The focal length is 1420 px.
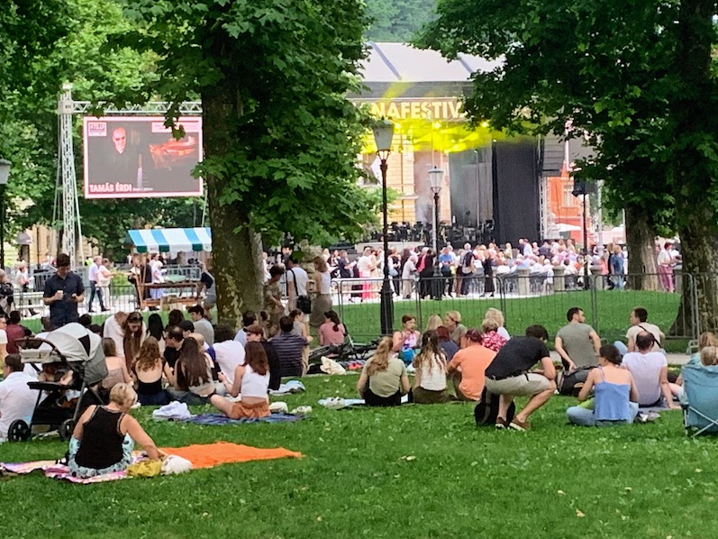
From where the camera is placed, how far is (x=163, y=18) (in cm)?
2186

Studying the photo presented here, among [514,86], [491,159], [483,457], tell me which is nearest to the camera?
[483,457]

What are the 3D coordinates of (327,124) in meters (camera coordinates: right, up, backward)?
(-0.54, 2.48, -24.43)

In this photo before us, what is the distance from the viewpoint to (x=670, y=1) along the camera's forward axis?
2497 cm

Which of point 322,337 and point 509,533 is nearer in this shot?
point 509,533

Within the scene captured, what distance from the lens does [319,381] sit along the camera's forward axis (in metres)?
21.6

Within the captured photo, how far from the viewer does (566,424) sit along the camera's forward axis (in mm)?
15590

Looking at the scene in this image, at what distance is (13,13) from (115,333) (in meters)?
10.2

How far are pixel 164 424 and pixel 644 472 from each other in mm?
6581

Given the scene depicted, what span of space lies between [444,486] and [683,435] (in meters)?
3.75

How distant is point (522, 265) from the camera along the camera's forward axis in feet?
162

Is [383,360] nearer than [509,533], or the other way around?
[509,533]

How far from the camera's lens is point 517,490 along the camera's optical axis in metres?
11.1

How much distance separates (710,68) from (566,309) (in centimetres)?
575

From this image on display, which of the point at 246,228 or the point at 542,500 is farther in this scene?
the point at 246,228

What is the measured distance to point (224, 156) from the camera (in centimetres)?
2300

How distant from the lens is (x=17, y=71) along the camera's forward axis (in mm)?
30040

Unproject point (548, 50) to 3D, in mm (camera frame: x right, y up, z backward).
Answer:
(3599, 4174, -27019)

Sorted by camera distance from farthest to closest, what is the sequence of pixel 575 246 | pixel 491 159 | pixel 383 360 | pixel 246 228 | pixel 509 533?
1. pixel 491 159
2. pixel 575 246
3. pixel 246 228
4. pixel 383 360
5. pixel 509 533

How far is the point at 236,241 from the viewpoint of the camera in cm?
2354

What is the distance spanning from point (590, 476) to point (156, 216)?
200ft

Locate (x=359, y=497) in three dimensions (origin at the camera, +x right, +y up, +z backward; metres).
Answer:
(0.00, -1.76, -11.05)

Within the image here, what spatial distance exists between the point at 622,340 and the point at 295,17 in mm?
8292
